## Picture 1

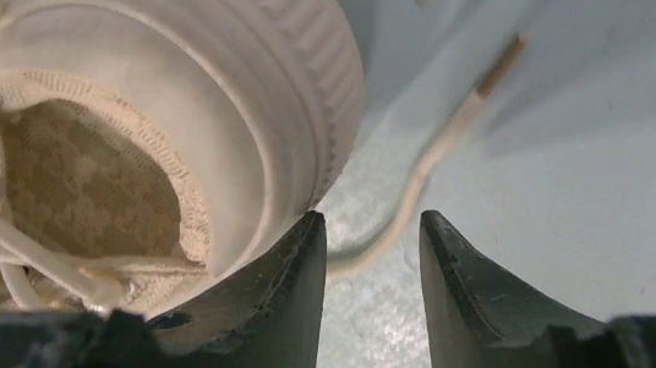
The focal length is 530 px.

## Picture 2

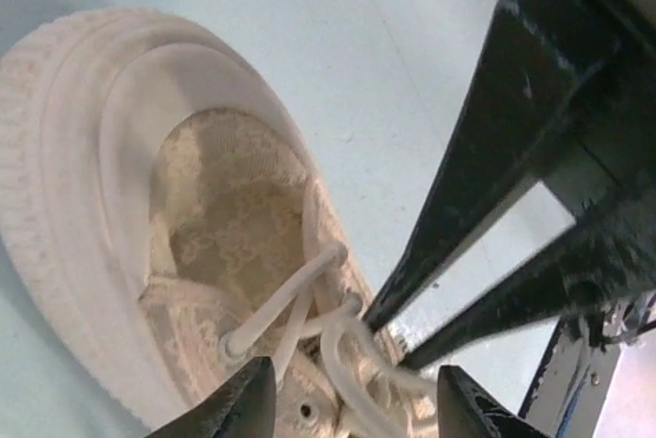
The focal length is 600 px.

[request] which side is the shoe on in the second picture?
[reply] left
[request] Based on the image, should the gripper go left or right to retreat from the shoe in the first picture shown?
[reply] right
